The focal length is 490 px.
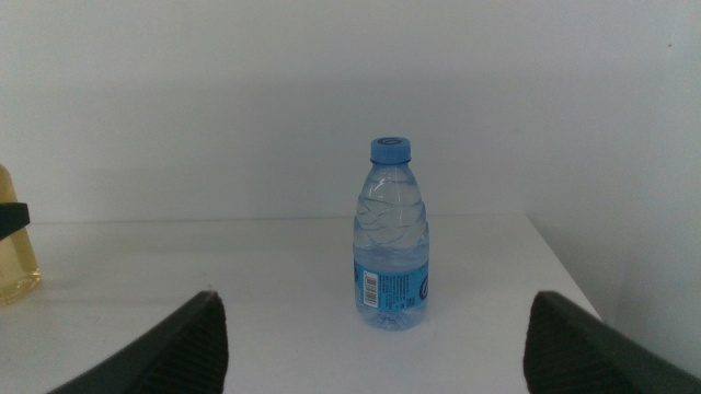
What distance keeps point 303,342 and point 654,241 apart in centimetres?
43.4

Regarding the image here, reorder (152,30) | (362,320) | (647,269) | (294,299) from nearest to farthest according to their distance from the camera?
(362,320), (294,299), (152,30), (647,269)

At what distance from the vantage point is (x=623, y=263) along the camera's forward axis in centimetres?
65.4

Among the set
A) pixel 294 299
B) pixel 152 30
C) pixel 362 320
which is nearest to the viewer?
pixel 362 320

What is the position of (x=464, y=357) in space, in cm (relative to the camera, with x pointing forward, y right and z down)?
(38.9, 9.5, 12.4)

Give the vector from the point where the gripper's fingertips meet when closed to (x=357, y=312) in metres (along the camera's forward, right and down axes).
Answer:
(0.332, 0.005, 0.071)

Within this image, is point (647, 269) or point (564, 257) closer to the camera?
point (647, 269)

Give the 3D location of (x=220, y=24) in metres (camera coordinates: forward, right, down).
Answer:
(0.552, -0.137, -0.195)

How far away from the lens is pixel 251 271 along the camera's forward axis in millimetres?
526

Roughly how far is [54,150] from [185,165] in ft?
0.534

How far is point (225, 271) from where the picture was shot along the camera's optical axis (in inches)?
20.77

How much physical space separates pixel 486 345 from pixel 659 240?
0.303 m

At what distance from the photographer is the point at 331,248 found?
57.0cm

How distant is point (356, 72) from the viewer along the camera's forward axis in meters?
0.569

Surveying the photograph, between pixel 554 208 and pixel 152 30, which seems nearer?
pixel 152 30

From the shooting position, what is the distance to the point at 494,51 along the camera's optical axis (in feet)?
1.821

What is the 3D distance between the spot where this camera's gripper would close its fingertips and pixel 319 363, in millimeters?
287

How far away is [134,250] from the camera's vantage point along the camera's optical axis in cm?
58.1

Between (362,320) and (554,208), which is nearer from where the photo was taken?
(362,320)

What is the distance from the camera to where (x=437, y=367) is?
379mm

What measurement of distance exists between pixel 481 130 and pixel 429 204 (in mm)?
111

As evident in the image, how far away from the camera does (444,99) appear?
578mm

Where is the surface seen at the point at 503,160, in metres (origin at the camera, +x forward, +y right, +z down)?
(0.606, 0.195, -0.048)

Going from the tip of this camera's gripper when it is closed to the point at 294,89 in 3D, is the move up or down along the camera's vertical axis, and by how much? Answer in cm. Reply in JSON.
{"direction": "up", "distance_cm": 16.1}

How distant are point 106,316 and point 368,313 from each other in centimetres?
24.1

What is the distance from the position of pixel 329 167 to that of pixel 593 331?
0.531 metres

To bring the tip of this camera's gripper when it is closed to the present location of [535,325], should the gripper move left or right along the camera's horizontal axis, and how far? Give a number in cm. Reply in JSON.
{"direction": "right", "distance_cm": 3.6}
